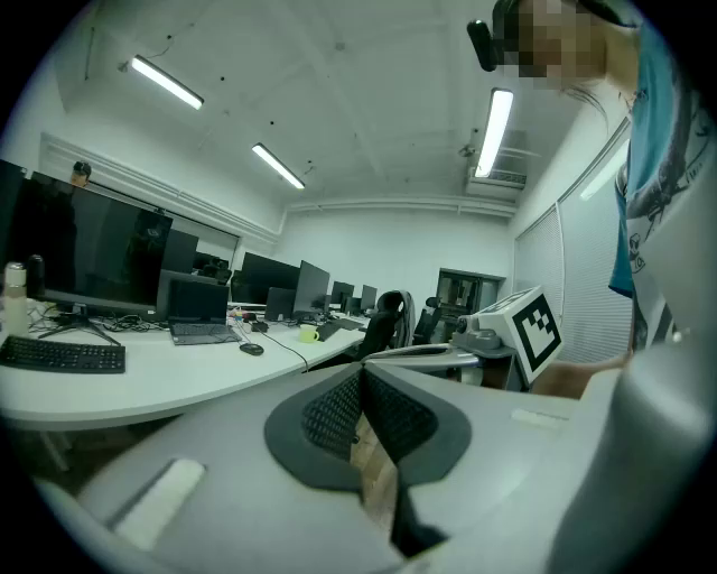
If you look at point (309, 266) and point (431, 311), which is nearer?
point (309, 266)

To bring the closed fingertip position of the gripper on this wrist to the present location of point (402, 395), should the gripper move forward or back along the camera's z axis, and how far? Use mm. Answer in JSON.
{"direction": "back", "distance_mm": 42}

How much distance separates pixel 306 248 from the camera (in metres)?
3.672

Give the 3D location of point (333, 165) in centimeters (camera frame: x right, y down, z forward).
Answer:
(-50.8, -220.3, 276.7)

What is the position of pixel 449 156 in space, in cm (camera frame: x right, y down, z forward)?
(137.6, -196.0, 207.0)

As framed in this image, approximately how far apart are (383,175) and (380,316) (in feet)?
9.426

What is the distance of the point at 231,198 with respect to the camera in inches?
103.47

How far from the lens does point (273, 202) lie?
11.621ft

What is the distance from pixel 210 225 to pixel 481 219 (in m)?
5.214

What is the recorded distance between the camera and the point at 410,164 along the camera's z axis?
2.449m

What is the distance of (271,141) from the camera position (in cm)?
222.2

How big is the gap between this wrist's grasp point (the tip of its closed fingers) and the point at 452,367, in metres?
0.079

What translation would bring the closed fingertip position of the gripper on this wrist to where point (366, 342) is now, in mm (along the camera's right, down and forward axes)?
(32, 318, 915)

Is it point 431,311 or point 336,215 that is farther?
point 336,215

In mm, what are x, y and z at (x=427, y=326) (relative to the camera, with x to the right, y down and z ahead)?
(937, 612, 2244)

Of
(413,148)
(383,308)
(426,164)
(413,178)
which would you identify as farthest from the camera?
(413,178)

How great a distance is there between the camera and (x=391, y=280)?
3.024m

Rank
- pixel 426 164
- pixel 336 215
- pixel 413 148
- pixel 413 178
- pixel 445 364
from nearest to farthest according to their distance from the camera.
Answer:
pixel 445 364
pixel 413 148
pixel 426 164
pixel 413 178
pixel 336 215

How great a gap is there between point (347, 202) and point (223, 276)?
2738 mm

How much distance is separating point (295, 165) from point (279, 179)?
653 millimetres

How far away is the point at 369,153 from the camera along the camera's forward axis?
2325 mm

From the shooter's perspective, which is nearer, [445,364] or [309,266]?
[445,364]

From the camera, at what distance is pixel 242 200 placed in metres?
2.845

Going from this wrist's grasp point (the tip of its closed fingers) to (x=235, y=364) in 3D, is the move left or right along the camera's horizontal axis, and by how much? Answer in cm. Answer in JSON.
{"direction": "left", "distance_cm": 44.7}

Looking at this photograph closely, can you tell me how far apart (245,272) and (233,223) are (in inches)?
110.47

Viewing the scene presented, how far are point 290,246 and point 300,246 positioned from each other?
0.304 m

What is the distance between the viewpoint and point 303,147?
238.1cm
